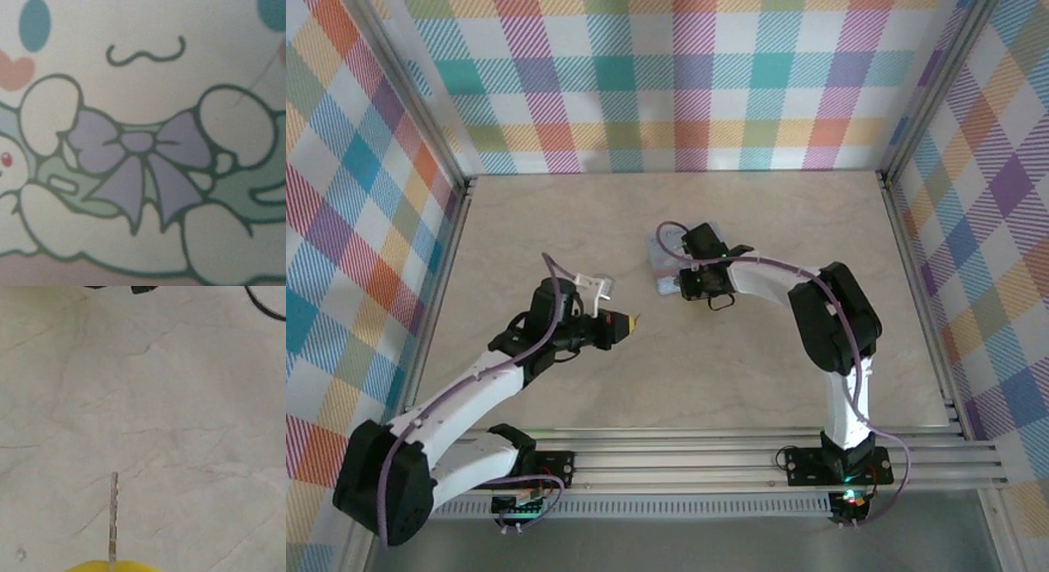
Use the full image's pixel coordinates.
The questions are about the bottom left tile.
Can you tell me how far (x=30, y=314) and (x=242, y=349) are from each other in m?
0.19

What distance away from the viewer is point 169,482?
0.30 metres

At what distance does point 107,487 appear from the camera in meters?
0.27

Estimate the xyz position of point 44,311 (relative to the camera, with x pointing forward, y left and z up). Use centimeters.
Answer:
(27.5, 5.8, 6.9)

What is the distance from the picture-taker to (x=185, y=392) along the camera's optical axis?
1.090 ft

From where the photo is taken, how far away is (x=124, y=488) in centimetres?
27.6

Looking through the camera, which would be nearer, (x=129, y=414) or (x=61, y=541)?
(x=61, y=541)

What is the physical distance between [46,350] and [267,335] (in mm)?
228

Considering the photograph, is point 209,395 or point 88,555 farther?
point 209,395

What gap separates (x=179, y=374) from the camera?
33.4 centimetres

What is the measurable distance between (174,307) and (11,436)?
0.566 feet

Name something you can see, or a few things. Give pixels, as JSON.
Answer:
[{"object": "key", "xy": [113, 516]}]

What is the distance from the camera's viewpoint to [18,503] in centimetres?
23.2

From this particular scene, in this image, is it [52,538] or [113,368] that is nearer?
[52,538]

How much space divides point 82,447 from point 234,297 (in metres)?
0.22

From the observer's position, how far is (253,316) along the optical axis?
41.6cm

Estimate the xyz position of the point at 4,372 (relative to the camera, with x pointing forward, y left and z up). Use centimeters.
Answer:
(24.7, 7.3, 3.0)

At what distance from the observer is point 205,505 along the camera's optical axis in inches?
12.33
